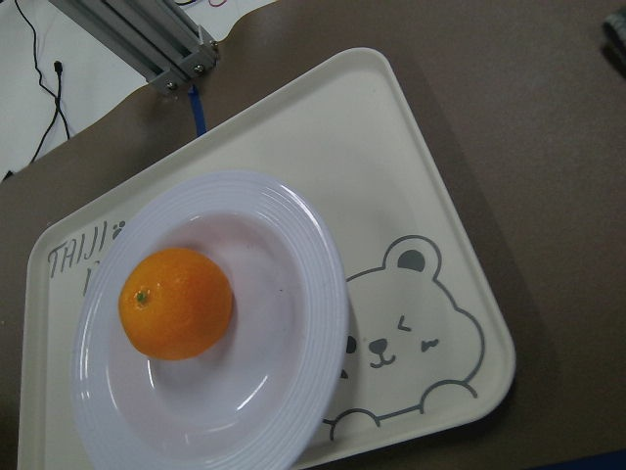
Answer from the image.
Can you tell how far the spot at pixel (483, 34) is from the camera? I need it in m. about 0.307 m
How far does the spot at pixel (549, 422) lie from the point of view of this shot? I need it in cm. about 22.2 cm
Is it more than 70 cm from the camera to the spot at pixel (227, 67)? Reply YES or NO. NO
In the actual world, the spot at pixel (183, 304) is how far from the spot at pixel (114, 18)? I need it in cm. about 24.9 cm
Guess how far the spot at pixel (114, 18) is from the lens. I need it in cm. about 35.9 cm
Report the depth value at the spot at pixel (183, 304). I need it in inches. about 10.1 in
